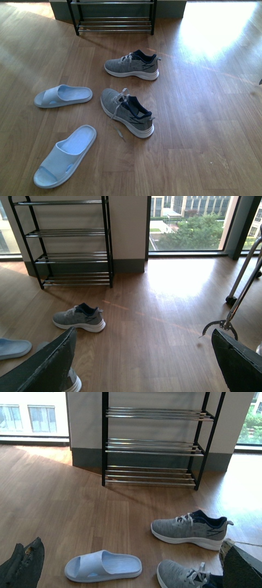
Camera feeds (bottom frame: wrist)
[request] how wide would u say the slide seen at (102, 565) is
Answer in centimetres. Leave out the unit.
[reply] 8.6
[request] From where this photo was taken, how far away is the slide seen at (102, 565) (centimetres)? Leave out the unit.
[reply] 62.5
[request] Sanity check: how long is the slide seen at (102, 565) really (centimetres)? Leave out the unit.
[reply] 23.6
